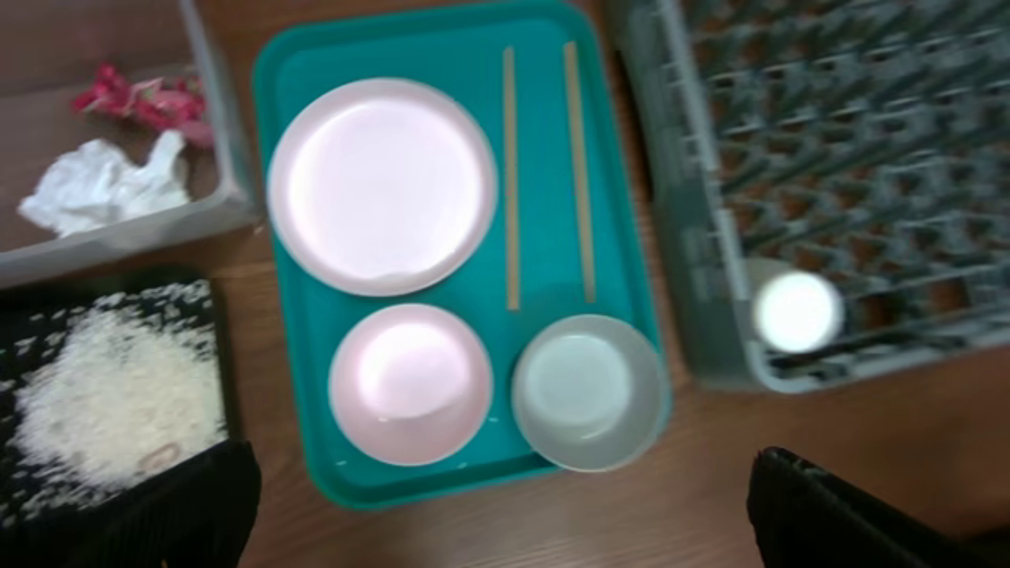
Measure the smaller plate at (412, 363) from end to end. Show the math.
Actual size ≈ 12.5 cm
Opposite edges: (330, 384), (491, 384)
Size in pixels = 491 - 330 = 161 px
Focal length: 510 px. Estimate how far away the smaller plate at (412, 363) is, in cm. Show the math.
Distance = focal length × actual size / size in pixels = 510 × 12.5 / 161 = 39.6 cm
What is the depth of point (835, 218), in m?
0.467
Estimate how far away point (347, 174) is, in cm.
44.0
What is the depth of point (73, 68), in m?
0.416
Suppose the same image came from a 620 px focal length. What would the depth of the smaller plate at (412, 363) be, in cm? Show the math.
Distance = focal length × actual size / size in pixels = 620 × 12.5 / 161 = 48.1 cm
